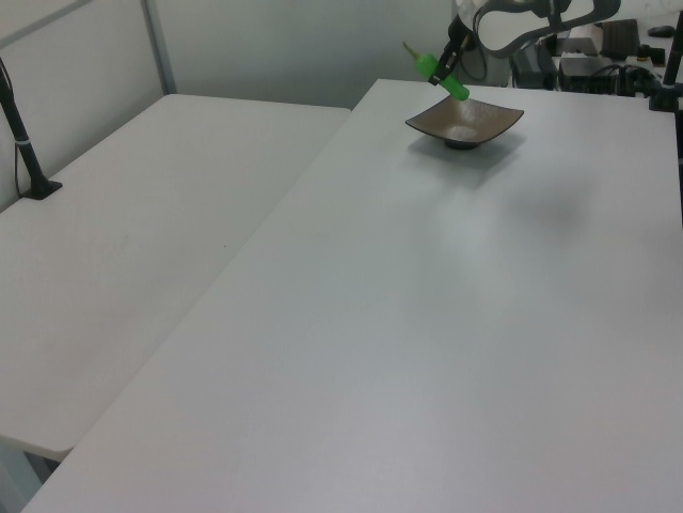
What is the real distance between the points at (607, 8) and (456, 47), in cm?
37.2
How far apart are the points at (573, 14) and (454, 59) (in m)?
0.34
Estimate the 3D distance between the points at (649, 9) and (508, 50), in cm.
23.2
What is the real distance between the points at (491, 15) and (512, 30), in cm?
4.8
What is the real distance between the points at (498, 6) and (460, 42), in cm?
19.8
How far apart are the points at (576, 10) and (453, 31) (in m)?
0.33
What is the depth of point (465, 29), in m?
1.30
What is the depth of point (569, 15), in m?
1.05
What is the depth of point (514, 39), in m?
1.13
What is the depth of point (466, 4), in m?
1.27
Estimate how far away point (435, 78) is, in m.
1.43
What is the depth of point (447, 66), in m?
1.35
